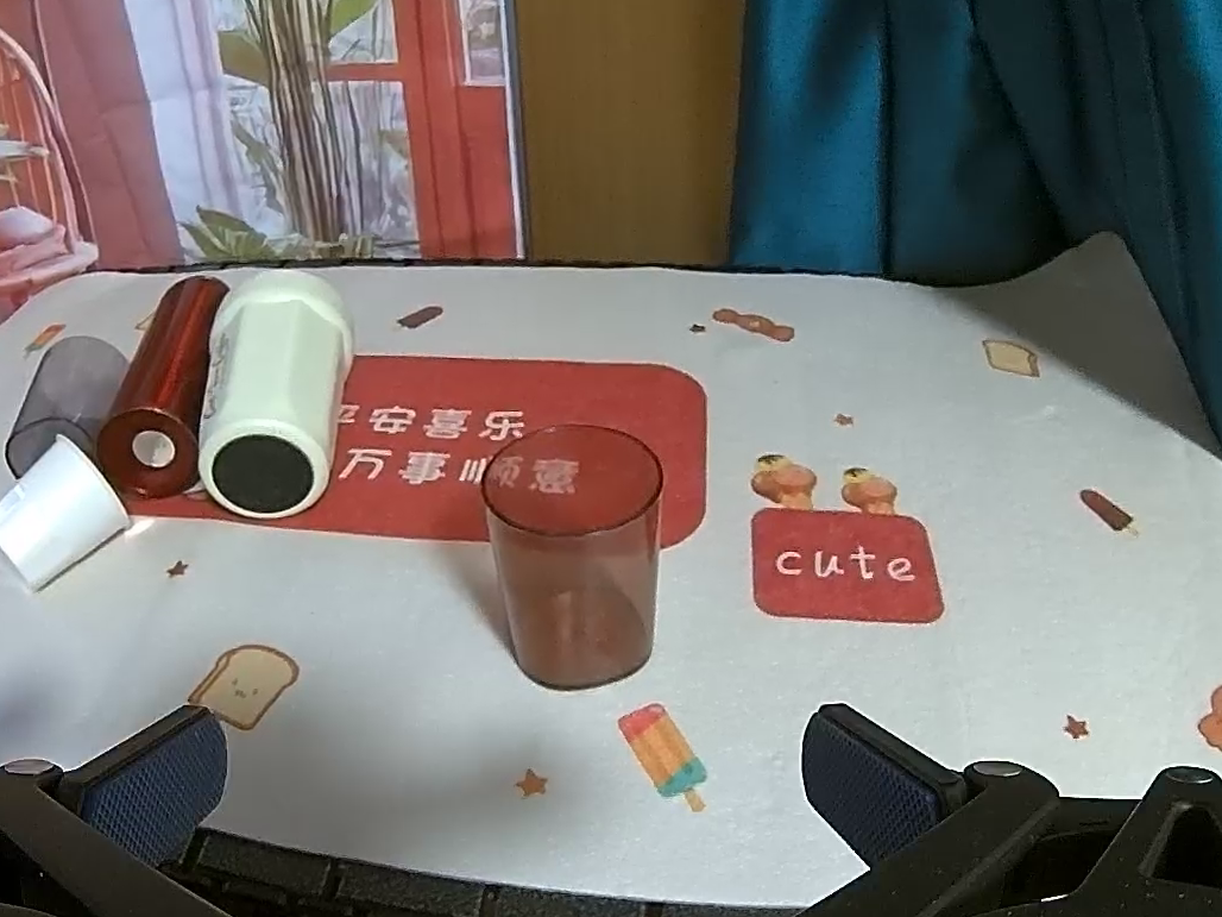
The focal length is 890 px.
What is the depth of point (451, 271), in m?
0.698
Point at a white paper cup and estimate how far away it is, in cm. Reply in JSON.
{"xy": [64, 512], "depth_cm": 42.2}
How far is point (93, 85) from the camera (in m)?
0.802
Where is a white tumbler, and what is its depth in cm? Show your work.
Location: (282, 328)
Opposite edges: (207, 387), (339, 402)
Apparent size = √((339 − 207)² + (402 − 387)²) = 133 px
Physical size ≈ 7.2 cm
Distance from the camera = focal length × physical size / apparent size = 890 × 7.2 / 133 = 48.2 cm
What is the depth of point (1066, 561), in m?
0.396
